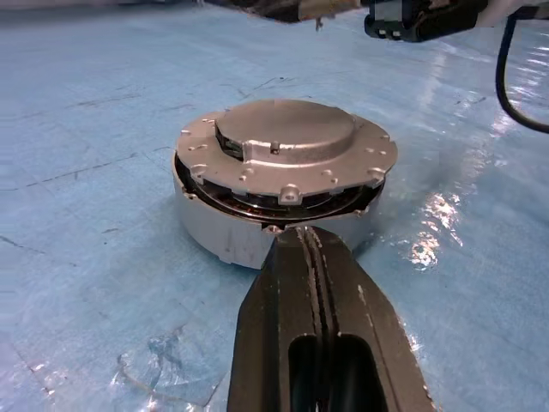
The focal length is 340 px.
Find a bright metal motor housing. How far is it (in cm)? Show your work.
Pixel: (262, 167)
Opposite edges: (177, 202), (396, 154)
Apparent size = √((396 − 177)² + (202 − 154)²) = 224 px
True size ≈ 9.1 cm
Depth = focal length × true size ÷ apparent size = 340 × 9.1 ÷ 224 = 13.8 cm
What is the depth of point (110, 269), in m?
0.14
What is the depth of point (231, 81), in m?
0.32
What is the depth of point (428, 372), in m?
0.11
